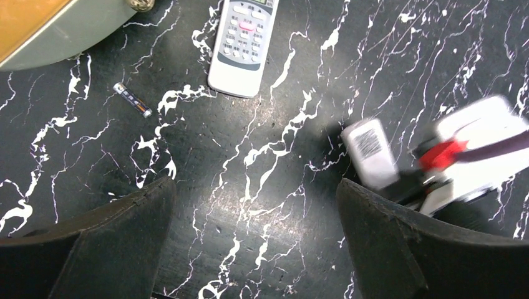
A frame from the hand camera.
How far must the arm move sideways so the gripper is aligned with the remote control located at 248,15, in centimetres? The side-to-side move that centers the gripper on the remote control located at 248,15 is 0.9 centimeters left.
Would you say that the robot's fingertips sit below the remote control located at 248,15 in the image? Yes.
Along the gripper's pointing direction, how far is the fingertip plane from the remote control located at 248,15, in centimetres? The forward offset of the remote control located at 248,15 from the gripper's fingertips along the gripper's pointing direction is 19.7 centimeters.
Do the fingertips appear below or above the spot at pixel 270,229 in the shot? The fingertips appear above the spot at pixel 270,229 in the shot.
